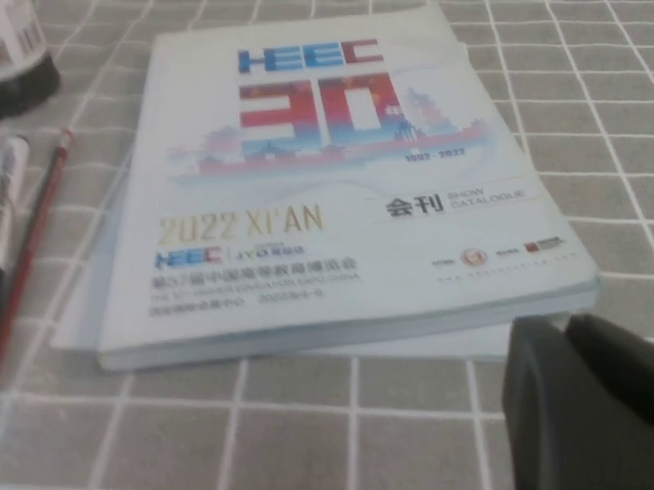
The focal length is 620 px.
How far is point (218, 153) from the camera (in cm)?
34.8
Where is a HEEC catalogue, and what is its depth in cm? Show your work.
Position in the image: (337, 174)
Endpoints: (122, 203), (530, 161)
Apparent size = sqrt((530 - 122)^2 + (203 - 161)^2) = 410 px
Physical size: about 21.3 cm
Depth = focal length * physical size / apparent size = 620 * 21.3 / 410 = 32.2 cm
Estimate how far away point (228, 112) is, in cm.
37.6
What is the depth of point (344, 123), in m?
0.36
